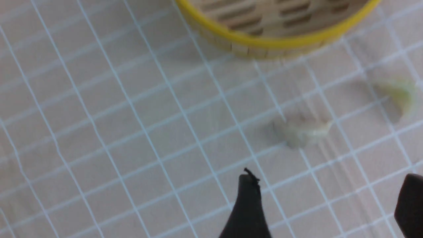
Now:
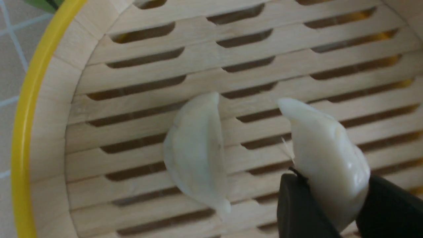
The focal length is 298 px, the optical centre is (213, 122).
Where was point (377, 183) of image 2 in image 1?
on the gripper
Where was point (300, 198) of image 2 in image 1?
on the gripper
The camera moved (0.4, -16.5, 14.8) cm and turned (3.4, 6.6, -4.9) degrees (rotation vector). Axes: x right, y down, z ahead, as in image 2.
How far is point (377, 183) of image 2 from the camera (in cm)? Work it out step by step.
Same point in image 1: it moves with the camera, so can't triangulate
Depth by eye ≈ 10.5 cm
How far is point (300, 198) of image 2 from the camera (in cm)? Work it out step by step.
Same point in image 1: it moves with the camera, so can't triangulate
Depth by eye ≈ 9.3 cm
